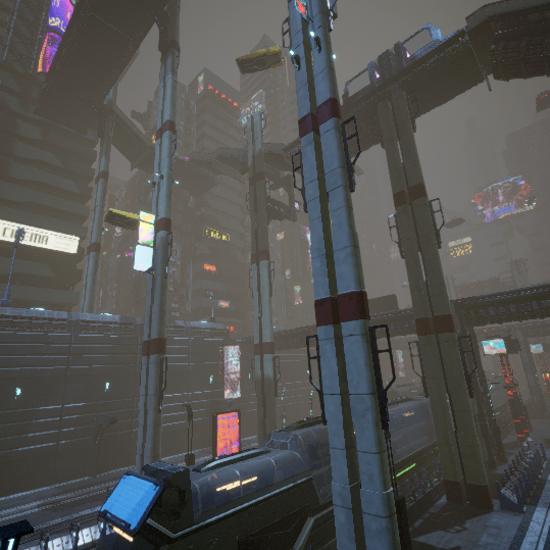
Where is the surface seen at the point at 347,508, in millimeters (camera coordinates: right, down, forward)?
(2440, 7814, 10926)

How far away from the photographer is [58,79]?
126 ft

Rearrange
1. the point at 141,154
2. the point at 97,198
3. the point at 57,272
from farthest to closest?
the point at 141,154 → the point at 57,272 → the point at 97,198

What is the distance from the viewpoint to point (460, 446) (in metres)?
17.8

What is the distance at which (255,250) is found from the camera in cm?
3337

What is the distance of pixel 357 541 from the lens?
10.6 metres

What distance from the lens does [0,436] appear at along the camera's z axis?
25.3m

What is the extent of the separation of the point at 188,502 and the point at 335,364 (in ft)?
21.1

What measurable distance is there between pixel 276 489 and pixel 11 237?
41367 millimetres

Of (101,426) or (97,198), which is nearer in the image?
(101,426)

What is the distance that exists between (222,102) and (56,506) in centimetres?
6813

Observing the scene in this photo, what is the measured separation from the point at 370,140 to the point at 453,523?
2903cm

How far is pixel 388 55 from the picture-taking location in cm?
2737

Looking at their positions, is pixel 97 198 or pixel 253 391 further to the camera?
pixel 253 391

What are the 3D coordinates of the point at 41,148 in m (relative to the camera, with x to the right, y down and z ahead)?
(-30.86, -16.78, 44.06)

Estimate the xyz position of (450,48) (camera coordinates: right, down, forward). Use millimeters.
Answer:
(13068, -16848, 23729)

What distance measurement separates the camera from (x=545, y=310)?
22166 millimetres

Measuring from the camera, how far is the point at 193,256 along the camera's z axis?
56.3 meters

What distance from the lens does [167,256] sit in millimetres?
24087

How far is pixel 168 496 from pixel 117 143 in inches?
1931

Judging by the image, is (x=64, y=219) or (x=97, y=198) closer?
(x=97, y=198)

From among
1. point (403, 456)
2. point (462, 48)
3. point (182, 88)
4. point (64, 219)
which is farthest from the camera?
point (182, 88)

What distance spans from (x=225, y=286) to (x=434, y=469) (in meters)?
40.9
